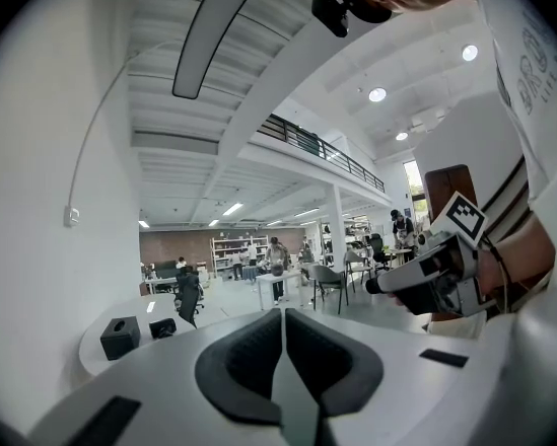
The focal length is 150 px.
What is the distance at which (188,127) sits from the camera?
1.543 m

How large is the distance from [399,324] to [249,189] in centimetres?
388.4

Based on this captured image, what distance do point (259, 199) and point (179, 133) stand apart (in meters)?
3.120

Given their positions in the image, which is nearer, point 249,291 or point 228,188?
point 228,188

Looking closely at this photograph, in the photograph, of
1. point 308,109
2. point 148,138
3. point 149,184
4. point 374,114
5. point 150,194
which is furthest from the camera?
point 374,114

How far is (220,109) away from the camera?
1397mm

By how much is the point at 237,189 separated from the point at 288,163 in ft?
5.457

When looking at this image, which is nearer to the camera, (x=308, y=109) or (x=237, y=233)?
(x=308, y=109)

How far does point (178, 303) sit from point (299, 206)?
4726mm

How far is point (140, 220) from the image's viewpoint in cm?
413.3

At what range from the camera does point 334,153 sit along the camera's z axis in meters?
3.929

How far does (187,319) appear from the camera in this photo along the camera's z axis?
1489mm

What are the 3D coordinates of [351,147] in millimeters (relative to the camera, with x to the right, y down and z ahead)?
(2835, -2996, 5397)

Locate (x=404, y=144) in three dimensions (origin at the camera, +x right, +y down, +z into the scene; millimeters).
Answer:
(5759, -3746, 5540)

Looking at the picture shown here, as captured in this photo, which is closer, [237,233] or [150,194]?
[150,194]

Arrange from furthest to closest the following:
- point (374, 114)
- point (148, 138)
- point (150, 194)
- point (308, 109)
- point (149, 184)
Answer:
point (374, 114) → point (308, 109) → point (150, 194) → point (149, 184) → point (148, 138)

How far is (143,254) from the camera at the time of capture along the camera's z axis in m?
4.468

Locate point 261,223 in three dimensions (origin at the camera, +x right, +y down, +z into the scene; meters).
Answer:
(-0.653, 0.016, 5.748)

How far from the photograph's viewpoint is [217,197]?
4001 mm

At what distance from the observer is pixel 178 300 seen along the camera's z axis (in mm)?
3021

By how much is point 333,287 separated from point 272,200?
3.122m

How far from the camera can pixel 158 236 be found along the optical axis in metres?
4.860

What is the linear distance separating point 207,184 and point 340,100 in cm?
499.3
